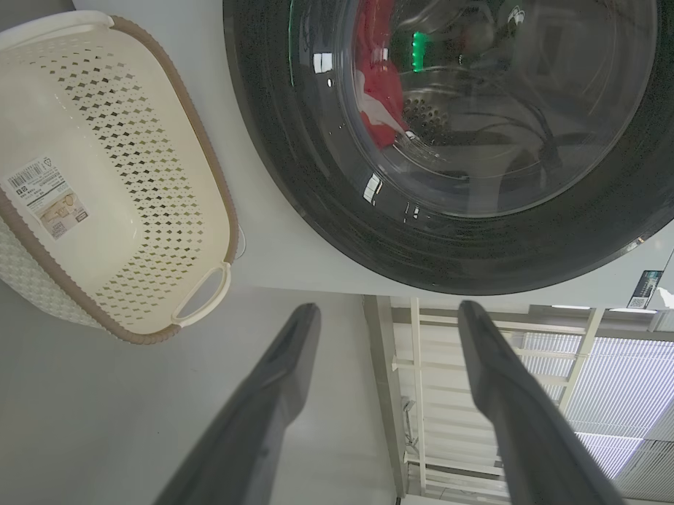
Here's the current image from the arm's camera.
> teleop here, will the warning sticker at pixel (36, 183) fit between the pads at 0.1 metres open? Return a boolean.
True
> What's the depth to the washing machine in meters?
0.419 metres
